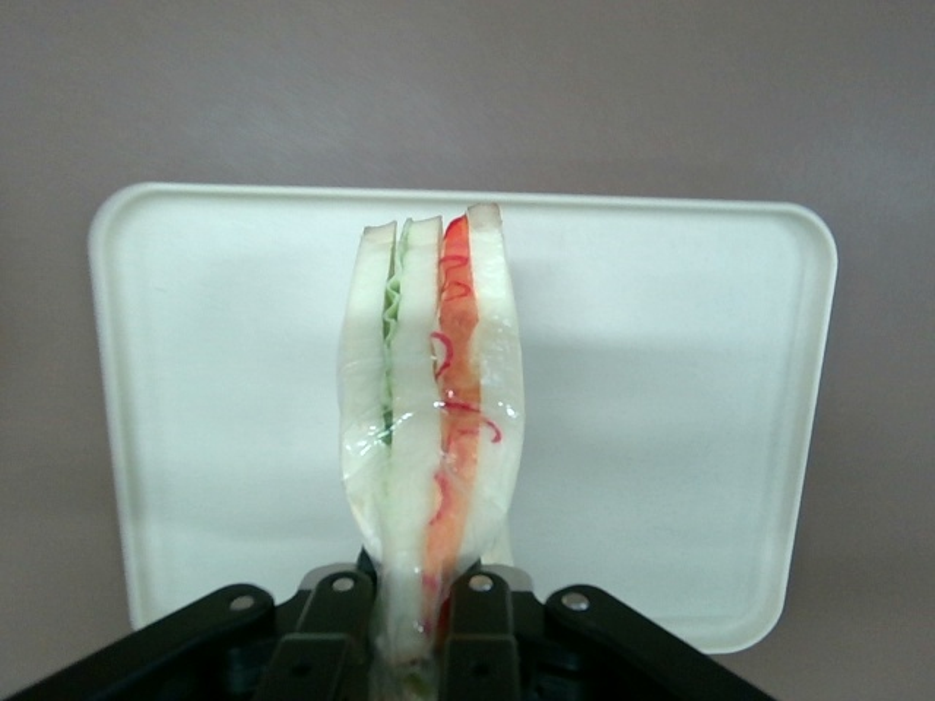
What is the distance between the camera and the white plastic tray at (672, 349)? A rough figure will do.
The camera is 316mm from the white plastic tray at (672, 349).

